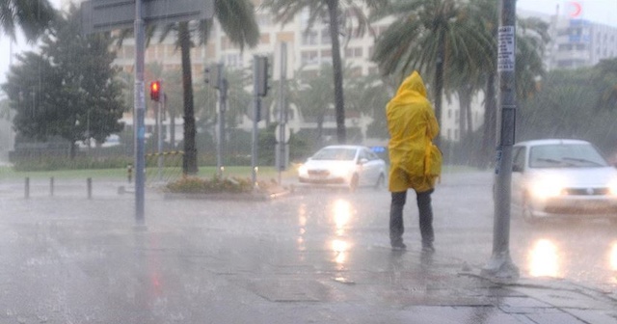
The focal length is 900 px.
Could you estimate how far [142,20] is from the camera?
42.1 feet

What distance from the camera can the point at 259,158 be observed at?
51.8 meters

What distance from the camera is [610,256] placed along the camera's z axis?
1077 cm

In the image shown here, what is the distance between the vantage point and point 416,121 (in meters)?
10.5

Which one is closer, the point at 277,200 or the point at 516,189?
the point at 516,189

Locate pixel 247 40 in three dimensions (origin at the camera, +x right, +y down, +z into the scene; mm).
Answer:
(-2267, -4516, 33219)

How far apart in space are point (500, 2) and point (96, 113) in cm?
4029

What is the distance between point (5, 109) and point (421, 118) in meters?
50.3

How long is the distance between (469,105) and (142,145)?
134 feet

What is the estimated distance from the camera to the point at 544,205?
14477 millimetres

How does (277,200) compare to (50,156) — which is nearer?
(277,200)

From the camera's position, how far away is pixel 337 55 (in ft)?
119

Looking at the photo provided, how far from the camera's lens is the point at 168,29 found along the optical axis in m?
33.0

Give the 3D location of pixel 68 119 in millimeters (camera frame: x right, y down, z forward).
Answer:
(-12734, -2280, 47688)

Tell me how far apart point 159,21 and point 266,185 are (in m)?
10.2

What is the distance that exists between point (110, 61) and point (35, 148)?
1425 centimetres

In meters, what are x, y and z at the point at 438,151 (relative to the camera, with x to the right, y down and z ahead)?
(1.53, -0.12, 10.60)

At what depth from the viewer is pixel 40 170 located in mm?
46750

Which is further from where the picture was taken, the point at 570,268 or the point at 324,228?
the point at 324,228

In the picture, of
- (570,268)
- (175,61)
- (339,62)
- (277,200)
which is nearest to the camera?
(570,268)

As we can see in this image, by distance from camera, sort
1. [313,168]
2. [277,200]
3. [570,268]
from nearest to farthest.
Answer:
[570,268]
[277,200]
[313,168]

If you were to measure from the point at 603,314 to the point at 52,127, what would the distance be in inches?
1735

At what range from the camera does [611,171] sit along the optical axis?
15.1 metres
